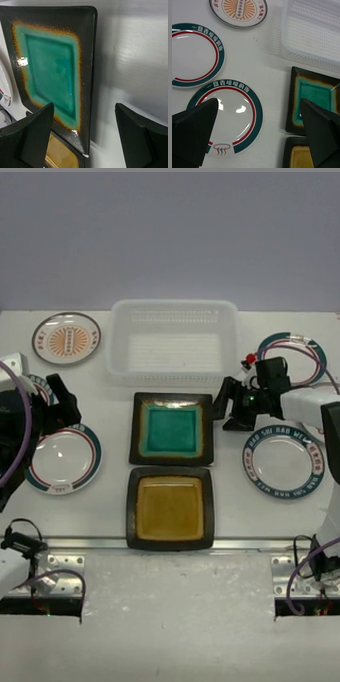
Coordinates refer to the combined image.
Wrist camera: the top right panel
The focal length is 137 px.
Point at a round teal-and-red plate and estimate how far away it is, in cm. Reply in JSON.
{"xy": [226, 119], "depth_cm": 36.4}
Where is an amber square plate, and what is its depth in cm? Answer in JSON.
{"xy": [301, 158], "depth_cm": 37.8}
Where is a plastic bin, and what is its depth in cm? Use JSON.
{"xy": [326, 35], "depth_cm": 55.1}
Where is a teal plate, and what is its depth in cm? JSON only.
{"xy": [315, 94], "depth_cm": 44.9}
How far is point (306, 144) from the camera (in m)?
0.383
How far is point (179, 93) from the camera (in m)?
0.354
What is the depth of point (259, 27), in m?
0.478
